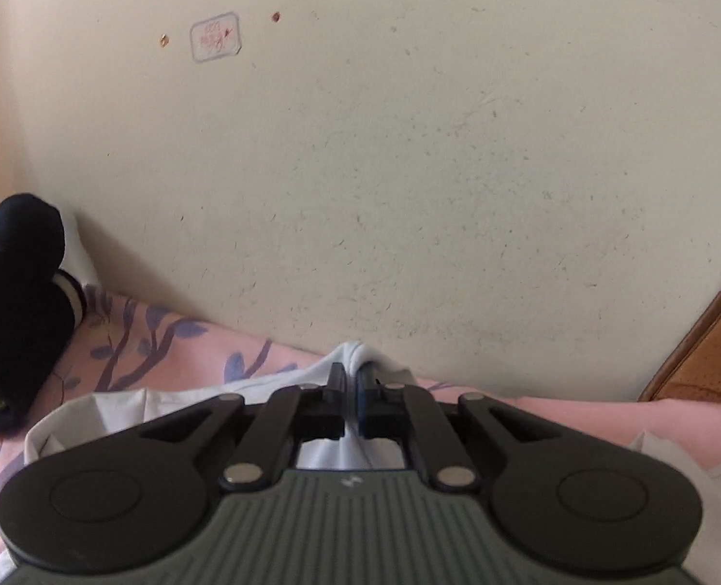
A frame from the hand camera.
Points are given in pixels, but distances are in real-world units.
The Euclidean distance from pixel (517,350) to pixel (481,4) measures 7.1 in.
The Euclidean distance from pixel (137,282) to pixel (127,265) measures 0.7 in.
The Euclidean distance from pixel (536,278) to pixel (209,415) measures 6.3 in.
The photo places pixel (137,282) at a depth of 11.0 in.
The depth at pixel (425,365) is 8.8 in.
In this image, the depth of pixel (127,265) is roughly 10.7 in.
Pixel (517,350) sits 7.7 in from the camera.
